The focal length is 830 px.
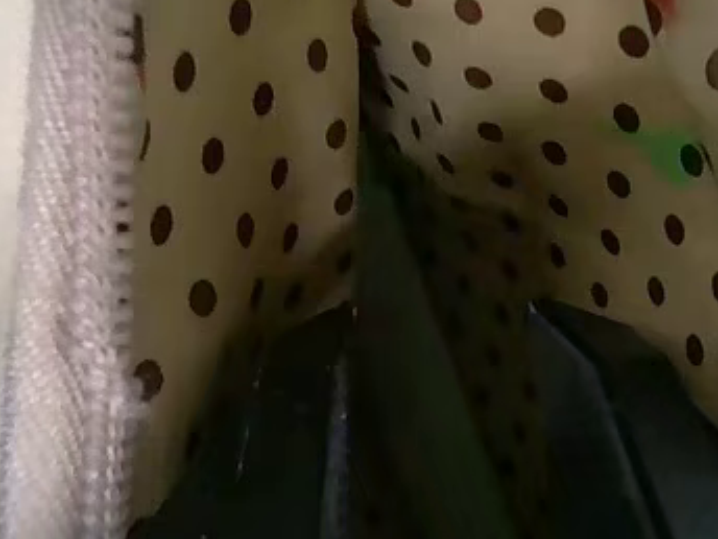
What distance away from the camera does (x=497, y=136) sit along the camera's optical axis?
0.12 m

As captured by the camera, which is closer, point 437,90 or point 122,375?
point 122,375

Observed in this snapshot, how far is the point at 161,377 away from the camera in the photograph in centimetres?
6.9

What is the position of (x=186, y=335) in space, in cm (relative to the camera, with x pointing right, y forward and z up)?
(-1.5, 7.3, -0.6)

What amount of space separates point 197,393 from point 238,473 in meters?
0.01

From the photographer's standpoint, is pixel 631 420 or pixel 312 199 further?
pixel 312 199

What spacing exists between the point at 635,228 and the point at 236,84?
0.05m

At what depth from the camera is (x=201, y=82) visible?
72mm

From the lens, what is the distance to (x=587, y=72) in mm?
95

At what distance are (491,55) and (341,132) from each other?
0.86 inches

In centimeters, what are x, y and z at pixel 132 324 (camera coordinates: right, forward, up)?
(-1.7, 6.4, -0.4)

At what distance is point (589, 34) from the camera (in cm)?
9.2

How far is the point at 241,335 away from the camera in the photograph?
87 mm

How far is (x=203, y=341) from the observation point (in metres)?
0.08

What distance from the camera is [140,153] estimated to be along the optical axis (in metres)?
0.06

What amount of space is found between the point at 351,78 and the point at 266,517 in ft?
0.21

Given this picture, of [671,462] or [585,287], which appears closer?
[671,462]

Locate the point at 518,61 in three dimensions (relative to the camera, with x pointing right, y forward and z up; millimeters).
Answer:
(20, 102, 26)

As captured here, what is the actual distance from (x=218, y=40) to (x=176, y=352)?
0.092ft

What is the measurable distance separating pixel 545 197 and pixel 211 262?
5.5 centimetres

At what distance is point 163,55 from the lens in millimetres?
65
